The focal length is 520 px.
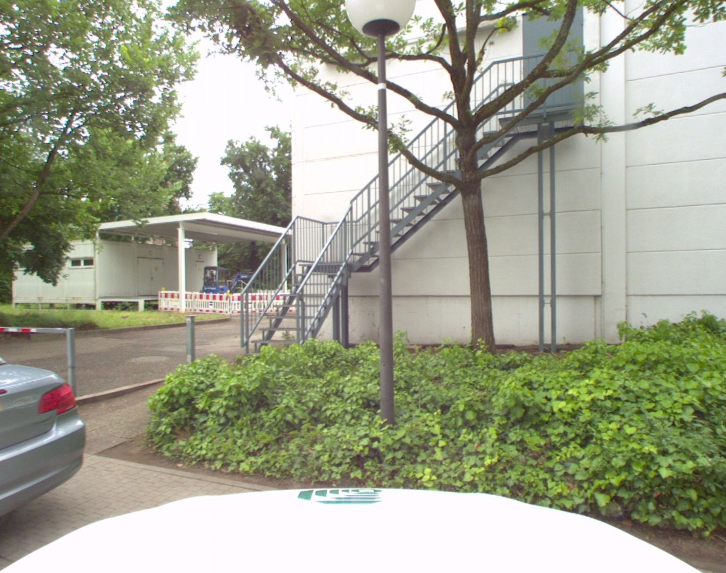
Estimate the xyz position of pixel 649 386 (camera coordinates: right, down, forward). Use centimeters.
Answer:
(195, 67, 363)

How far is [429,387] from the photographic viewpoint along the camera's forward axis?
509 cm

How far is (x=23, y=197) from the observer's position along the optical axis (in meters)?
13.5

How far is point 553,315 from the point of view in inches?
358

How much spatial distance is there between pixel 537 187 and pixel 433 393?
6.49 m

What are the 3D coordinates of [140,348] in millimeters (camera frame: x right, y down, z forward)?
(-5154, 1413, 11601)

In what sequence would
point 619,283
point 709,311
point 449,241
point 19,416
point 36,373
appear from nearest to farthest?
point 19,416
point 36,373
point 709,311
point 619,283
point 449,241

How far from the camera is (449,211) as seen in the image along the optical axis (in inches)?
413

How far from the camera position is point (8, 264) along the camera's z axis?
13.7 meters

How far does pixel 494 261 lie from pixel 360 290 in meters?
2.86

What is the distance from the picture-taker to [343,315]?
1052 centimetres

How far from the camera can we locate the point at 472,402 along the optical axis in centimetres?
411

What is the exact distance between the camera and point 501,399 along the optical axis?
12.4 ft

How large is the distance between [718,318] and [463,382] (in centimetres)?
636

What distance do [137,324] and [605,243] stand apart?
14.3 meters

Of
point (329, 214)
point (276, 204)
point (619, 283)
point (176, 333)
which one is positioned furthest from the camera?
point (276, 204)

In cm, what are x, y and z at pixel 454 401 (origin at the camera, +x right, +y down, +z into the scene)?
(80, 102, 465)

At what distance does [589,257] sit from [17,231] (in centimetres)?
1479

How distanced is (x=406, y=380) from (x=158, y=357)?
23.0 feet

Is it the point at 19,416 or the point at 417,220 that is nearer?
the point at 19,416

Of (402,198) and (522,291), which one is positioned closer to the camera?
(522,291)

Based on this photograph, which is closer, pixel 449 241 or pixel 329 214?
pixel 449 241

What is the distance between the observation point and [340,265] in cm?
964
